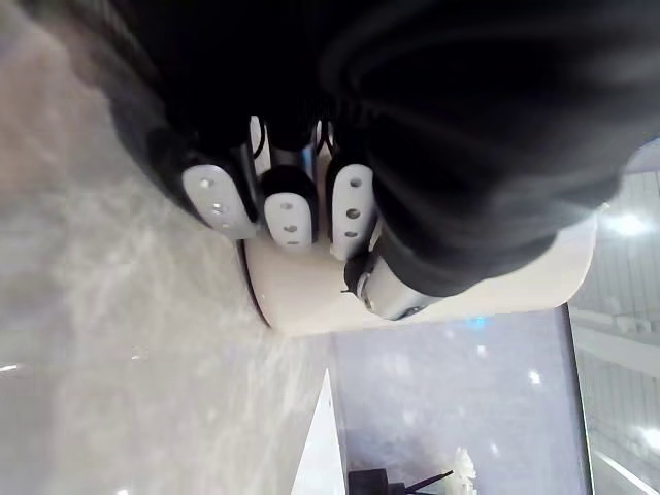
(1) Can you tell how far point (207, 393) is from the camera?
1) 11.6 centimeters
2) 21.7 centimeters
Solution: 1
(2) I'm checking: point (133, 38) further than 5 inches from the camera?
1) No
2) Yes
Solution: 1
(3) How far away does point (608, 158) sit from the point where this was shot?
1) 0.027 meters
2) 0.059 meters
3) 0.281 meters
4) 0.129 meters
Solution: 2
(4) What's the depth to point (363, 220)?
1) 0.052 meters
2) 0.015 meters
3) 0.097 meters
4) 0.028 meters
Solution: 3
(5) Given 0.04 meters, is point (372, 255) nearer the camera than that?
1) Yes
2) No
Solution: 2
